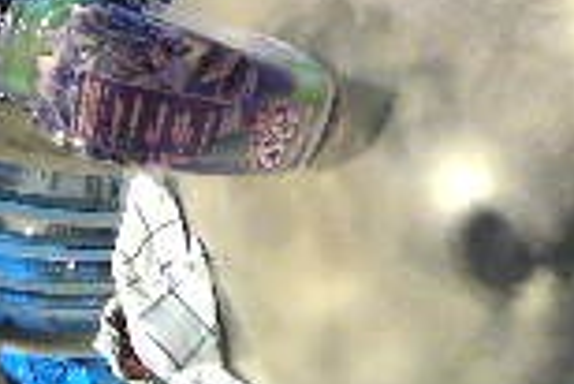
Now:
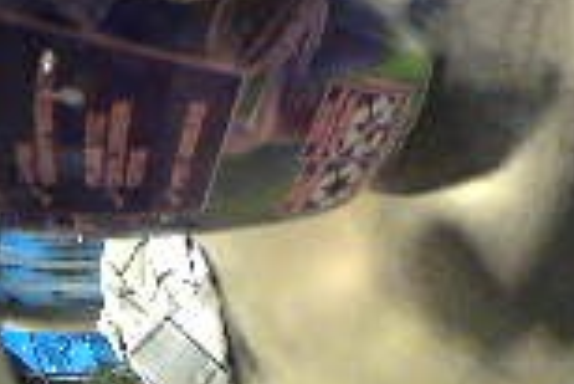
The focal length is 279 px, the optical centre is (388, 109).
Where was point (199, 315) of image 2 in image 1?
[195, 288]
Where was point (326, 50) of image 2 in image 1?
[260, 91]
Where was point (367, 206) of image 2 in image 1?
[305, 180]
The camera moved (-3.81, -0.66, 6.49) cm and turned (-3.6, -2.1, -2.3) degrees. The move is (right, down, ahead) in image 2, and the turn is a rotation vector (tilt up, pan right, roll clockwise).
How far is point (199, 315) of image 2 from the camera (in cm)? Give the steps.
Match in image 1: (195, 288)
Lens distortion: too large to triangulate
Estimated depth ≈ 15.6 cm
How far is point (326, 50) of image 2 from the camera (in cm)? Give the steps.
Match in image 1: (260, 91)
Lens distortion: too large to triangulate
Estimated depth ≈ 4.5 cm
